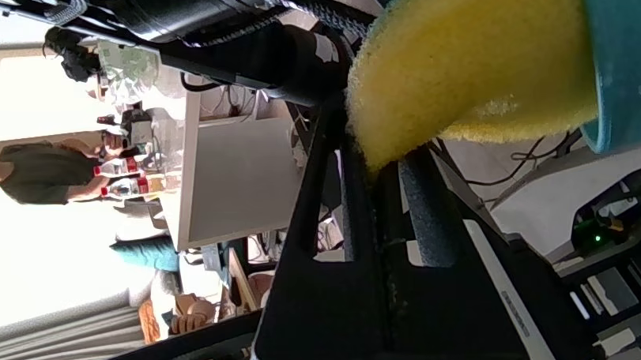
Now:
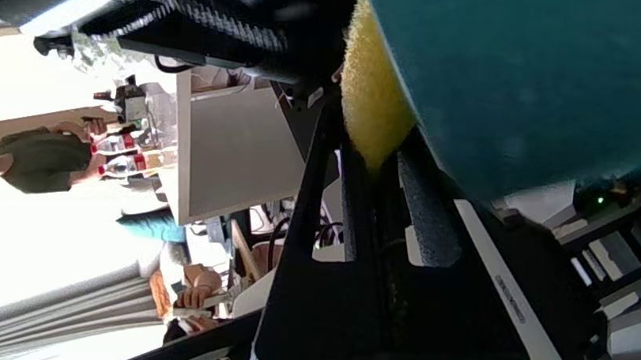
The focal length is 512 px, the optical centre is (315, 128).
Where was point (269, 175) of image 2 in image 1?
[268, 204]
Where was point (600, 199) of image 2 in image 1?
[597, 237]
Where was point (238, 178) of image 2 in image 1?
[238, 205]
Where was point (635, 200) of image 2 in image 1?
[631, 237]
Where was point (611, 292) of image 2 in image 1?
[609, 326]
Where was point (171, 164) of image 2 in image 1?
[174, 189]
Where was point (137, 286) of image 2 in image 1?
[126, 316]
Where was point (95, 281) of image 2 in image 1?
[83, 308]
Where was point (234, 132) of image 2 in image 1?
[235, 160]
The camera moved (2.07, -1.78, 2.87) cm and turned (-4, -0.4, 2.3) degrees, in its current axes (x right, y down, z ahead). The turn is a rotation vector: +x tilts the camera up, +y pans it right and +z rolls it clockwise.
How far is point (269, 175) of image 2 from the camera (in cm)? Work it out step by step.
Same point in image 1: (268, 204)
Lens distortion: small
With the camera's turn undone = (268, 204) rotated by (4, 0.4, -2.3) degrees = (274, 169)
Shift in y = 169 - 175 = -6 px, too small to triangulate
Estimated depth ≈ 199.0 cm
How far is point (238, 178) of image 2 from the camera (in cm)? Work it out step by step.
Same point in image 1: (238, 205)
Lens distortion: small
With the camera's turn undone = (238, 205) rotated by (4, 0.4, -2.3) degrees = (245, 172)
Shift in x = 245 - 238 = 7 px, too small to triangulate
Estimated depth ≈ 193.1 cm
